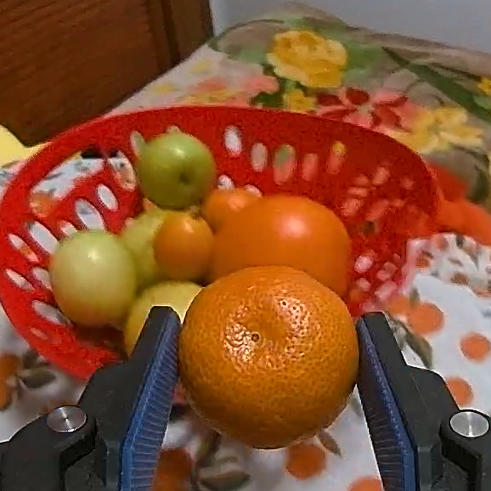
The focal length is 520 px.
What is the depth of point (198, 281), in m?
0.287
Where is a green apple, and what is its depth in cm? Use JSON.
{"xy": [177, 173], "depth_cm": 32.6}
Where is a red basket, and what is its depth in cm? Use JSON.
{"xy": [362, 173], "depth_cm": 32.8}
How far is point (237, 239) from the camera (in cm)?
28.4
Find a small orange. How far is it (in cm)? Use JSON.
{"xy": [268, 342], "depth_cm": 10.5}
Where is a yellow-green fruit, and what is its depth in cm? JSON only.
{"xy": [159, 292], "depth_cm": 27.0}
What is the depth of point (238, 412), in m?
0.101
